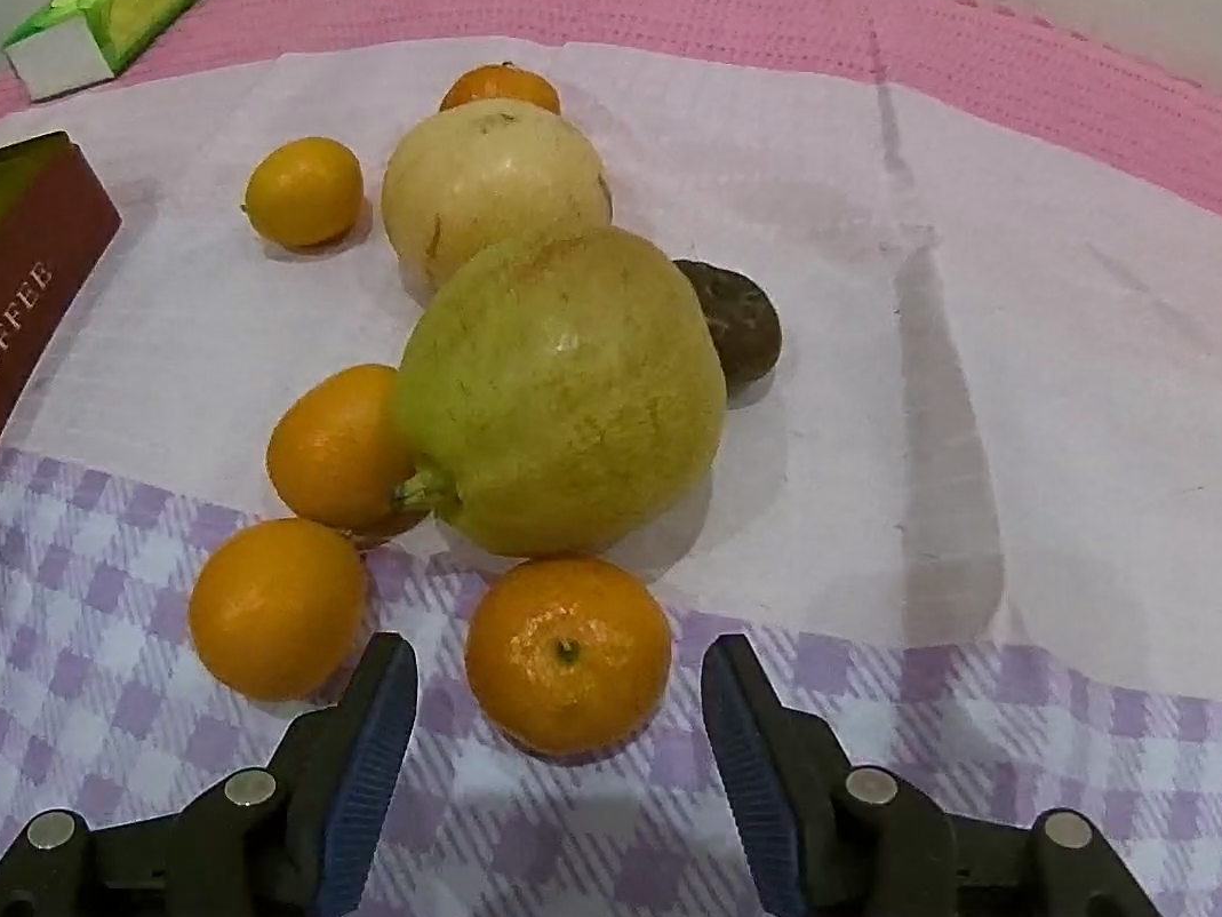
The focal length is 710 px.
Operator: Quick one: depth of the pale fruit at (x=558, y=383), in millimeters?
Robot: 109 mm
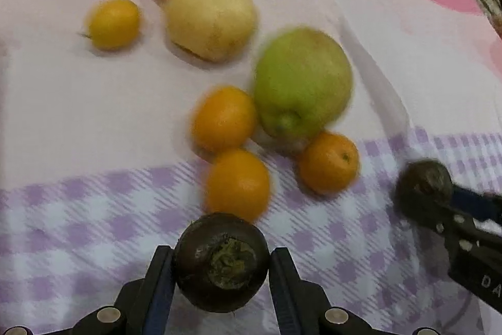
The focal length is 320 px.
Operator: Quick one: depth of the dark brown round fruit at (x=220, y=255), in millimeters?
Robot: 107 mm
